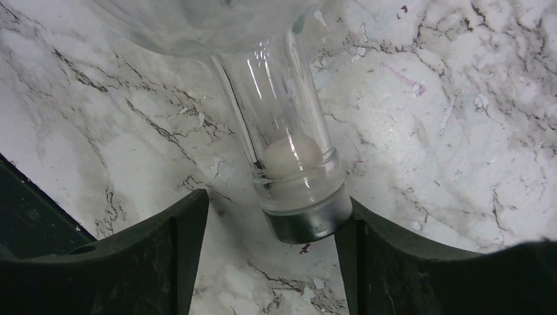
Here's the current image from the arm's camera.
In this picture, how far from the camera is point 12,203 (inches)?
6.4 inches

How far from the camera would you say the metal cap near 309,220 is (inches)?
4.0 inches

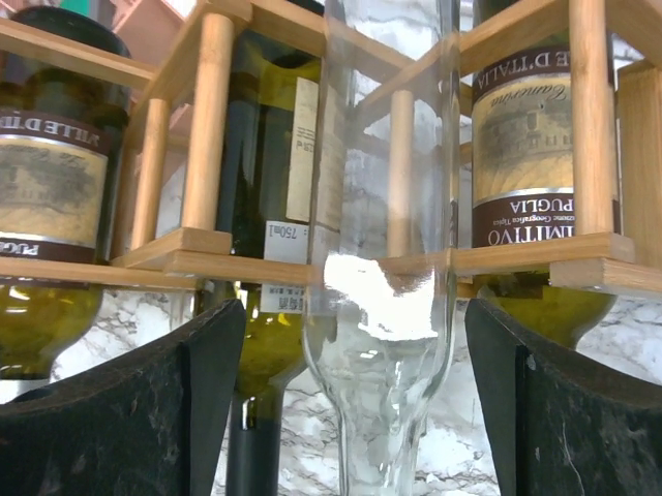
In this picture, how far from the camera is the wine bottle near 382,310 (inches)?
6.3 inches

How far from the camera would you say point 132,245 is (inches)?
10.5 inches

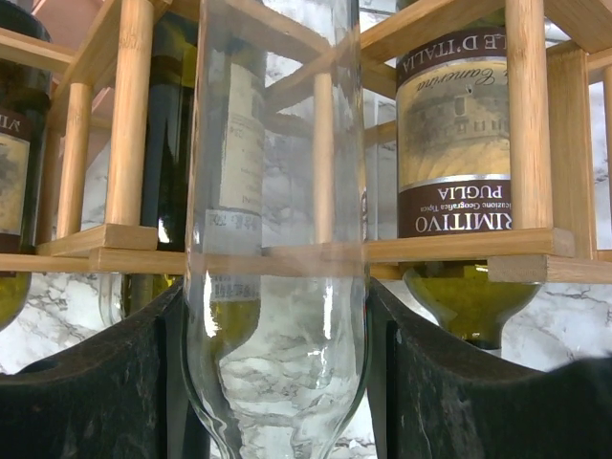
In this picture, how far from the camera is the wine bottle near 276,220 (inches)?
4.5 inches

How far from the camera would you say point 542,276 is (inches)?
5.2 inches

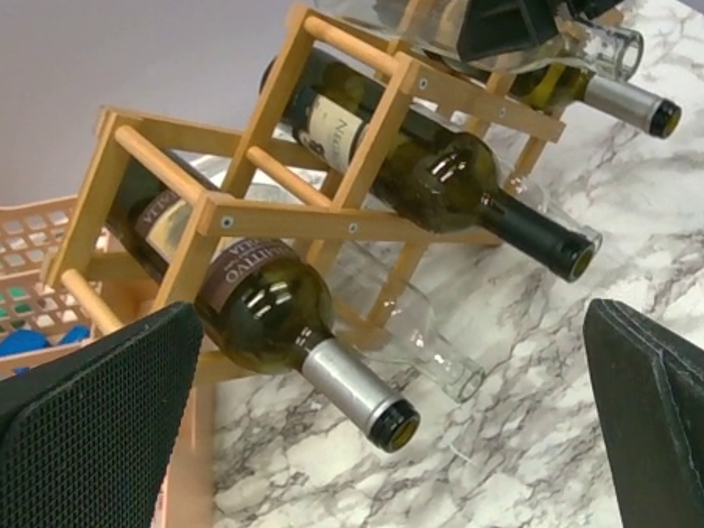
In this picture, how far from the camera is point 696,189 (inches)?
24.2 inches

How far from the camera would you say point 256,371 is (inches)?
16.0 inches

